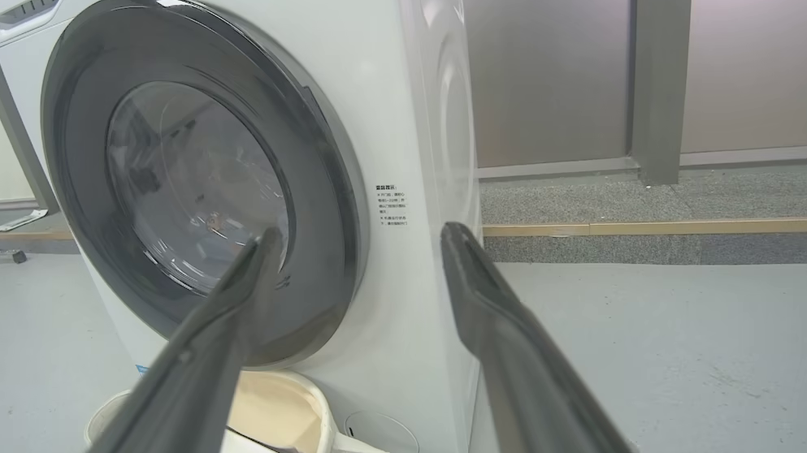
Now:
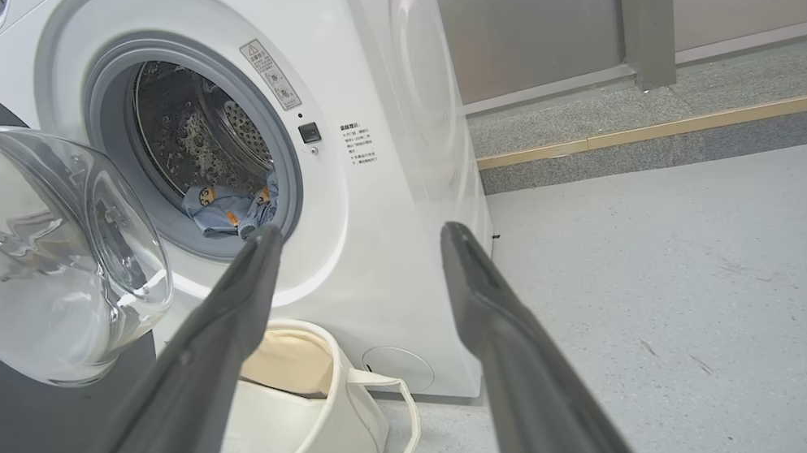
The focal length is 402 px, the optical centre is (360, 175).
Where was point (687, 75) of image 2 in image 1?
[688, 177]
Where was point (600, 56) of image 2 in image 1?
[607, 146]
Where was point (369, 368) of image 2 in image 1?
[352, 433]
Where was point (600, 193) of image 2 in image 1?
[595, 280]
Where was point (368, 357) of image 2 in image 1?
[352, 420]
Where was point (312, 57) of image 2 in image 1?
[361, 113]
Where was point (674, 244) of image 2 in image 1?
[667, 345]
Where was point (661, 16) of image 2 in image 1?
[670, 118]
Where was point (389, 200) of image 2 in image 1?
[409, 265]
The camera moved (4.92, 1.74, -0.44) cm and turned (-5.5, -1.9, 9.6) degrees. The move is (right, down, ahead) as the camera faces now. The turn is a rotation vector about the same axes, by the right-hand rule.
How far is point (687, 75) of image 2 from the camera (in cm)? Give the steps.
In image 1: (688, 177)
Lens distortion: too large to triangulate
Depth ≈ 108.7 cm
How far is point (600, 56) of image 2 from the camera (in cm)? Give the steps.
In image 1: (607, 146)
Lens distortion: small
With the camera's turn undone = (607, 146) rotated by (5.5, 1.9, -9.6) degrees = (618, 62)
Shift in x = 618 - 600 = 18 px
Pixels from centre = 618 - 360 = 258 px
Depth = (focal length * move right - pixels from centre * move ahead) / shift = (402 * 4.92 - 258 * (-0.44)) / 18 = (1977.84 - (-113.52)) / 18 = 2091.36 / 18 = 116.2 cm
